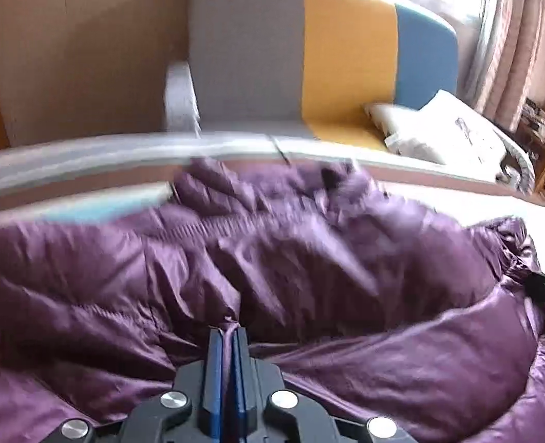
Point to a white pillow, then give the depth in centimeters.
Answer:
(443,127), 78.8 centimeters

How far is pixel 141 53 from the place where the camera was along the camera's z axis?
1.081 metres

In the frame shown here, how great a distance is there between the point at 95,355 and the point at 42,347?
3.0 cm

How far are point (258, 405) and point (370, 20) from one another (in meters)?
1.213

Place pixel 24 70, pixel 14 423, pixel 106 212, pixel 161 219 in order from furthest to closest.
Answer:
pixel 24 70 > pixel 106 212 > pixel 161 219 > pixel 14 423

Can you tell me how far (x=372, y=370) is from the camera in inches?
5.02

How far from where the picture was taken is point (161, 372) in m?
0.123

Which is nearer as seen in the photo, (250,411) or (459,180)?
(250,411)

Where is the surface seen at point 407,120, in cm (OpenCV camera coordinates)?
(42.9, -32.3, 90.1)

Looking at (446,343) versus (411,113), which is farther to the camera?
(411,113)

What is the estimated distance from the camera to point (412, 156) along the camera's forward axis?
0.755 metres

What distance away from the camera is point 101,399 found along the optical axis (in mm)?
107

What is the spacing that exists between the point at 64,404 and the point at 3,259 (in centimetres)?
7.6

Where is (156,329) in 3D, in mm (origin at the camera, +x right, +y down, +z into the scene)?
(-54, 50, 136)

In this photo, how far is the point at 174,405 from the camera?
0.218 feet

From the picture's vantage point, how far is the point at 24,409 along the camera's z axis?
89mm

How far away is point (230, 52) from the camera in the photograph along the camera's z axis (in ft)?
2.938

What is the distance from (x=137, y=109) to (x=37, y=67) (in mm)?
523
